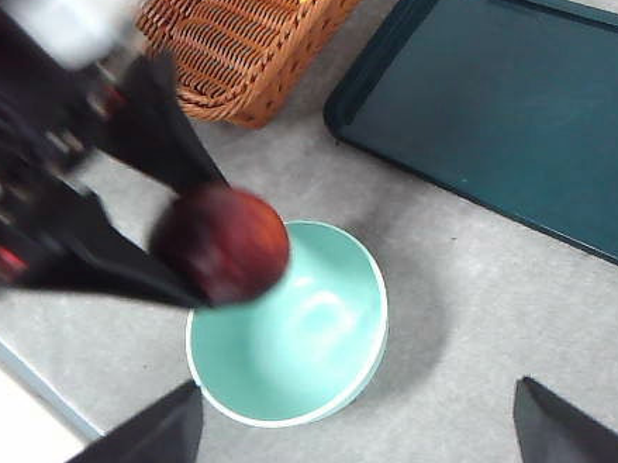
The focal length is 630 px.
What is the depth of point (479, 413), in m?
0.355
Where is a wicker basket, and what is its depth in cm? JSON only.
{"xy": [247, 30], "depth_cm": 52.6}
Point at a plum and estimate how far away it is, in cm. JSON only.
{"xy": [224, 242], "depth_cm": 26.2}
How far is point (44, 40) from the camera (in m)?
0.212
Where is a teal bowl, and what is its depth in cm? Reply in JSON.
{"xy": [296, 335], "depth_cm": 40.8}
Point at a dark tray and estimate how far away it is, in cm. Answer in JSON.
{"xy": [558, 107], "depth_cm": 41.7}
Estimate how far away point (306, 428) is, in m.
0.381
